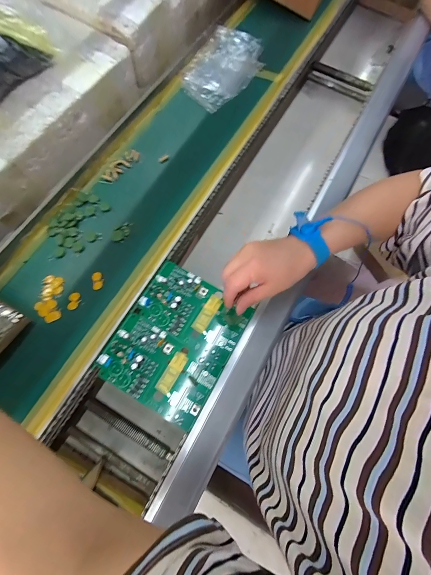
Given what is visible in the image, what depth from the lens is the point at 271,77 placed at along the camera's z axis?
531mm

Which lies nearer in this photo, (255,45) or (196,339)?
(196,339)

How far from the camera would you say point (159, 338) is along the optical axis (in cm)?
37.7

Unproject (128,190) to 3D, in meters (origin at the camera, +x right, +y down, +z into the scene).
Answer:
(-0.149, -0.165, 0.447)

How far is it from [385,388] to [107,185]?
476 millimetres

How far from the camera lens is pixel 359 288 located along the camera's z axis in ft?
2.45

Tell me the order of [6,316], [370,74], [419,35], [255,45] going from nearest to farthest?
[6,316] → [255,45] → [419,35] → [370,74]

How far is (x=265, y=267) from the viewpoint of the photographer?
288 mm

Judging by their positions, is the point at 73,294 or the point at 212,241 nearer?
the point at 73,294

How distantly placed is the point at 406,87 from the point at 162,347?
3.599 ft

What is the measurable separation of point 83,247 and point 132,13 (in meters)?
0.45

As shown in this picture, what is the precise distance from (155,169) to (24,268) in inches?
10.54

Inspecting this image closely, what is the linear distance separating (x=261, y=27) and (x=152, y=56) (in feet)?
1.05

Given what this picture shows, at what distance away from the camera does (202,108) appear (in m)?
0.51

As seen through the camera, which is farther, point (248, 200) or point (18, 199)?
point (248, 200)

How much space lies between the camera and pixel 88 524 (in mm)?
198

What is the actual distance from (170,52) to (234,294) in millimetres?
622

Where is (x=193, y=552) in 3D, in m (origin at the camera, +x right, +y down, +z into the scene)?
(-0.016, 0.195, 0.192)

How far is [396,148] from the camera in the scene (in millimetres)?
764

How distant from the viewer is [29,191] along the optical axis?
1.455 ft

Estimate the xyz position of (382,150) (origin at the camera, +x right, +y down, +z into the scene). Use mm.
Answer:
(502, -412, 786)

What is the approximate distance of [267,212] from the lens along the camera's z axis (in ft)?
1.83

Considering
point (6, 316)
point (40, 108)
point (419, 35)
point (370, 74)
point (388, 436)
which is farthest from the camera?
point (370, 74)
